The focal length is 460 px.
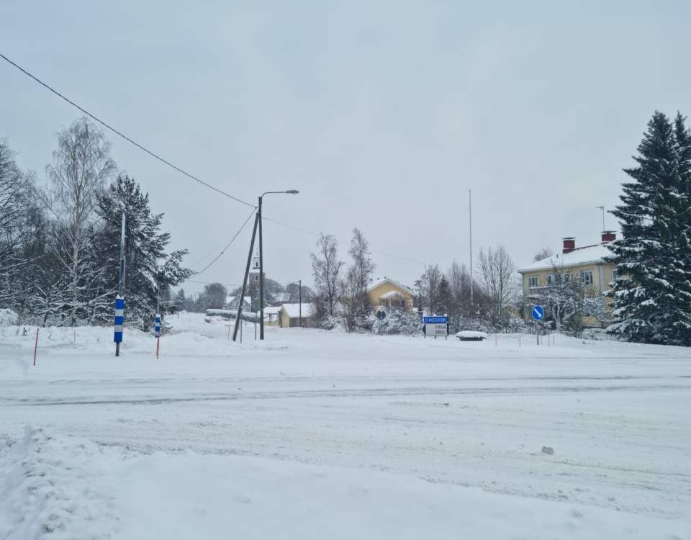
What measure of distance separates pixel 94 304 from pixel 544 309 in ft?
117

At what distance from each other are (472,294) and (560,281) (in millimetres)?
8969

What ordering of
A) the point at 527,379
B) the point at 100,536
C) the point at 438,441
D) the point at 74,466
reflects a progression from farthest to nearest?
the point at 527,379, the point at 438,441, the point at 74,466, the point at 100,536

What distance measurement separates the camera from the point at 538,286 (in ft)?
169

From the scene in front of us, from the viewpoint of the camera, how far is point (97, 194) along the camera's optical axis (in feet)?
99.5

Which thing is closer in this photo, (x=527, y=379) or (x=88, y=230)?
(x=527, y=379)

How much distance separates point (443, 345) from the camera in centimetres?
2800

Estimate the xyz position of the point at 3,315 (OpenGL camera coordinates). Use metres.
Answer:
(-19.23, -2.57, -25.95)

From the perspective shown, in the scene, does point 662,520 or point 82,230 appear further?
point 82,230

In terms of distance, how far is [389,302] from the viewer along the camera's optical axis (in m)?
71.8

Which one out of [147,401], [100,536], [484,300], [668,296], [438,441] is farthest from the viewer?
[484,300]

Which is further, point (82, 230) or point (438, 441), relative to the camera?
point (82, 230)

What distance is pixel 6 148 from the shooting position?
28.6 metres

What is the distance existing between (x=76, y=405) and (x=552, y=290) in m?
37.6

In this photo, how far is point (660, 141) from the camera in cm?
3194

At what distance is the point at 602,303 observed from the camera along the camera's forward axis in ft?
125

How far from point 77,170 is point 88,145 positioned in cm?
192

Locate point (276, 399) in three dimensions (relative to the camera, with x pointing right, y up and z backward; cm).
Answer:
(-146, -276, -980)

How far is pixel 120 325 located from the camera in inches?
690

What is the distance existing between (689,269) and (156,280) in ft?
133

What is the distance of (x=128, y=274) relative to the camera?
37.8 meters

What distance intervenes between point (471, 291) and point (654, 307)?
1773 centimetres

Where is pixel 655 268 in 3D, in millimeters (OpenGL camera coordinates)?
(20504, 119, -30562)
